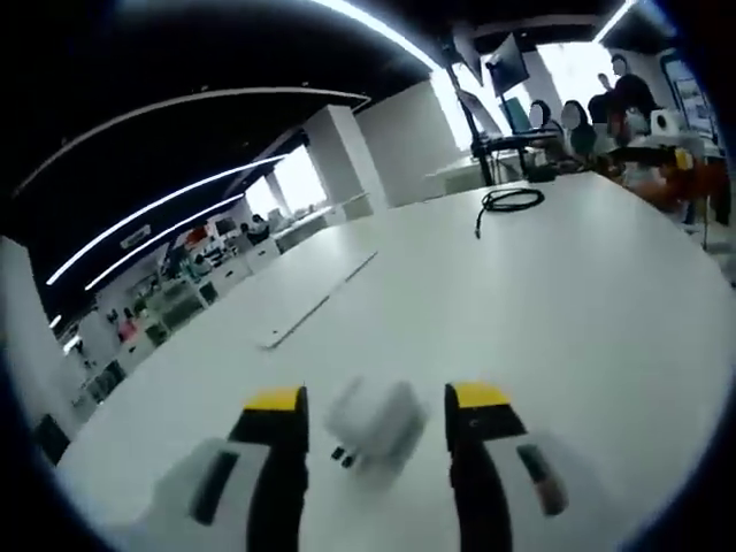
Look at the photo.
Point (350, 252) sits 0.584 meters from the camera.
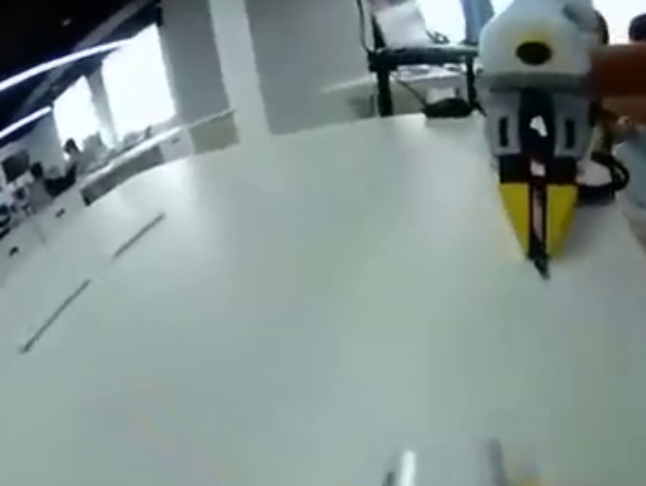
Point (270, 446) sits 0.154 meters from the camera.
